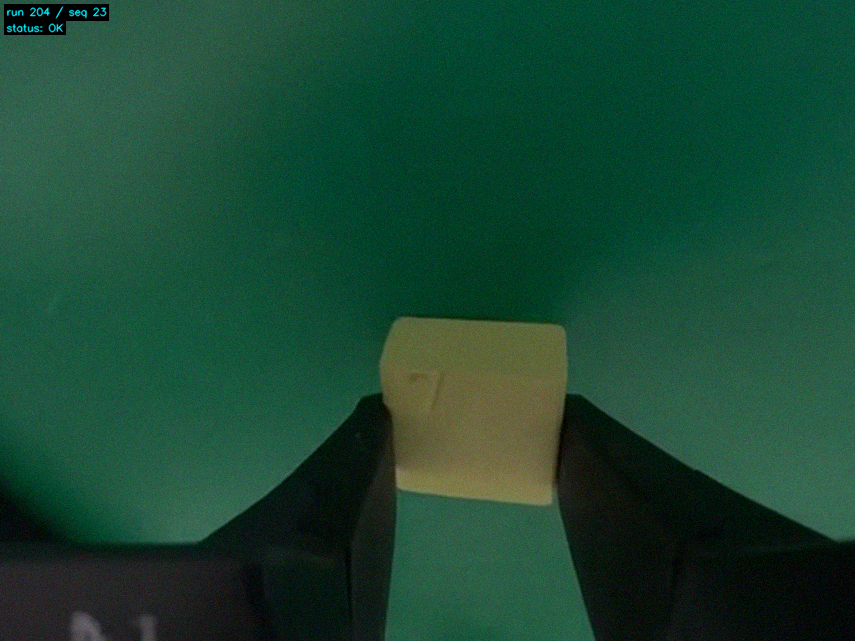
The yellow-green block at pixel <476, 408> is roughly 3 cm across.
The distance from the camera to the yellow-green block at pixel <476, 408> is 9 cm.
